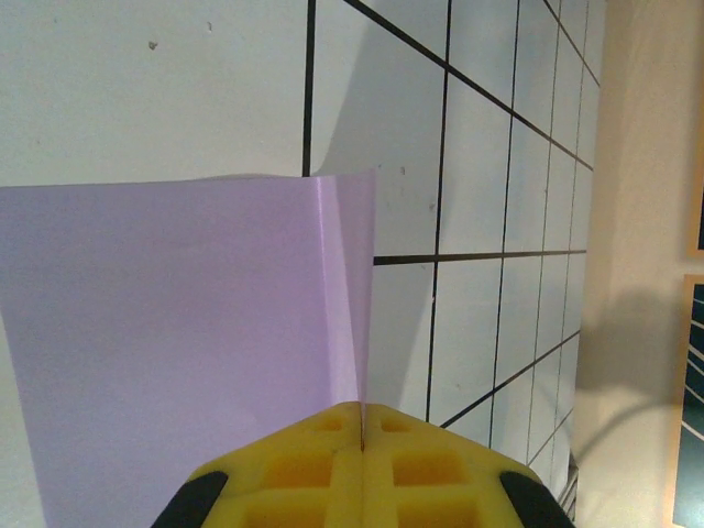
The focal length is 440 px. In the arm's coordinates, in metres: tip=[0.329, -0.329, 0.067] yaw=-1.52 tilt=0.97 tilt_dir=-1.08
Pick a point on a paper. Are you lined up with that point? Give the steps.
Paper: pixel (184, 318)
Where the gripper would land, going straight down: (204, 372)
Gap right in the image ≈ -0.006 m
Gap up in the image ≈ 0.017 m
Image right, in the arm's axes = (cos(yaw), sin(yaw)) = (cos(-1.52), sin(-1.52)) = (0.051, -0.999)
Image up, in the arm's axes = (-sin(yaw), cos(yaw)) = (0.999, 0.051)
Move = gap right * image right + gap up * image up = -0.006 * (0.051, -0.999) + 0.017 * (0.999, 0.051) = (0.017, 0.007) m
Target = tip + move = (0.329, -0.329) + (0.017, 0.007) = (0.346, -0.322) m
Length of the move = sqrt(0.017^2 + 0.007^2) = 0.018 m
Lined up (within 0.02 m)? 0.018 < 0.02, so yes
